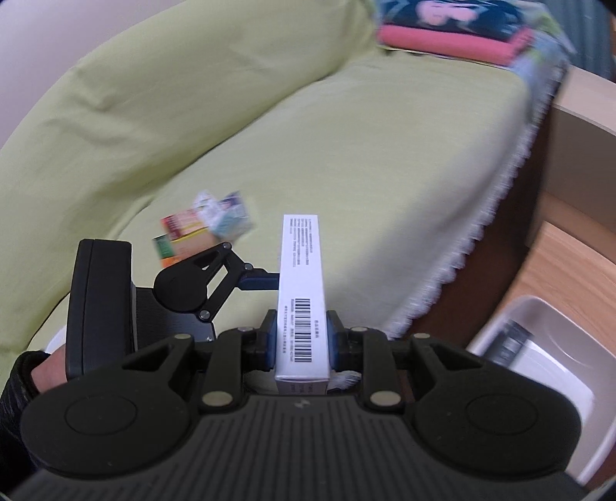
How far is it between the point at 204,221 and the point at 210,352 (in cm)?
36.8

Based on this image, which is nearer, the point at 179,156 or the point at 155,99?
the point at 155,99

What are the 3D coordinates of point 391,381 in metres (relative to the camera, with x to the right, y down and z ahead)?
(0.022, 0.034, 0.061)

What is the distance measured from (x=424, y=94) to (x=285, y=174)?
0.369 metres

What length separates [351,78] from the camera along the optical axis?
0.742m

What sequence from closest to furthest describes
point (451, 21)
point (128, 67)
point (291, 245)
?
point (291, 245)
point (128, 67)
point (451, 21)

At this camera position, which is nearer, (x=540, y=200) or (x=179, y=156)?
(x=540, y=200)

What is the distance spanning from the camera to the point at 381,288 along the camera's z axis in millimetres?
418

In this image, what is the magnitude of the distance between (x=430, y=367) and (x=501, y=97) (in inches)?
27.97

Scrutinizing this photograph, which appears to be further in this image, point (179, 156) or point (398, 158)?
point (179, 156)

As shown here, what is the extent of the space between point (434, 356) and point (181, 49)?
801 millimetres

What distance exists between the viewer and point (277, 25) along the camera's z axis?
0.657m

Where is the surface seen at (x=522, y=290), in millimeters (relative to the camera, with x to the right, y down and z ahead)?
(410, 87, 411)

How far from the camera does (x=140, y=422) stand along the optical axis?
0.042 meters

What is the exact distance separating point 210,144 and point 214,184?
215 mm

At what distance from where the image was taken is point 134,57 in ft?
1.665

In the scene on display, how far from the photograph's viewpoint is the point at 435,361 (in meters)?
0.068

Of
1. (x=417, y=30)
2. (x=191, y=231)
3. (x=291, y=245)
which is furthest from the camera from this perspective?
(x=417, y=30)

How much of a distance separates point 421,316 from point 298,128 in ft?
1.778

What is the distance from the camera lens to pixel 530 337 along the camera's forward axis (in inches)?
11.98

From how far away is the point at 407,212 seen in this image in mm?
390

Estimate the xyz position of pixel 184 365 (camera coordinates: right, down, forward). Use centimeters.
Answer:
(-3.4, 3.5, 7.2)

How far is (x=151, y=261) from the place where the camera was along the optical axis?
0.504 meters
